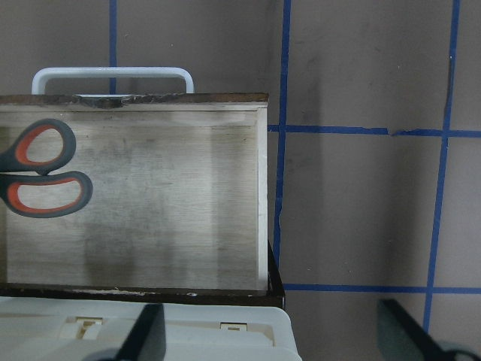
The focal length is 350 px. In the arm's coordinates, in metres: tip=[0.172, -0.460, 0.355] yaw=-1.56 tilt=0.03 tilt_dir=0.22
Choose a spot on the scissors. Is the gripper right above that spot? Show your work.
Scissors: at (13, 159)
Spot straight below the gripper: (255, 224)
Gap right in the image ~ -0.206 m
Gap up in the image ~ 0.071 m
Image right, in the arm's axes = (cos(yaw), sin(yaw)) = (cos(-1.56), sin(-1.56)) = (0.011, -1.000)
Image up, in the arm's axes = (-sin(yaw), cos(yaw)) = (1.000, 0.011)
Move = gap right * image right + gap up * image up = -0.206 * (0.011, -1.000) + 0.071 * (1.000, 0.011) = (0.069, 0.207) m
Target = tip + move = (0.172, -0.460) + (0.069, 0.207) = (0.241, -0.253) m
Distance to move = sqrt(0.069**2 + 0.207**2) = 0.218 m
Lined up (within 0.02 m)? 0.218 >= 0.02, so no
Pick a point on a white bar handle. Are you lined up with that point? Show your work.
White bar handle: at (46, 74)
Spot straight below the gripper: (255, 224)
Gap right in the image ~ -0.218 m
Gap up in the image ~ 0.161 m
Image right, in the arm's axes = (cos(yaw), sin(yaw)) = (cos(-1.56), sin(-1.56)) = (0.011, -1.000)
Image up, in the arm's axes = (-sin(yaw), cos(yaw)) = (1.000, 0.011)
Move = gap right * image right + gap up * image up = -0.218 * (0.011, -1.000) + 0.161 * (1.000, 0.011) = (0.159, 0.220) m
Target = tip + move = (0.172, -0.460) + (0.159, 0.220) = (0.331, -0.240) m
Distance to move = sqrt(0.159**2 + 0.220**2) = 0.271 m
Lined up (within 0.02 m)? 0.271 >= 0.02, so no
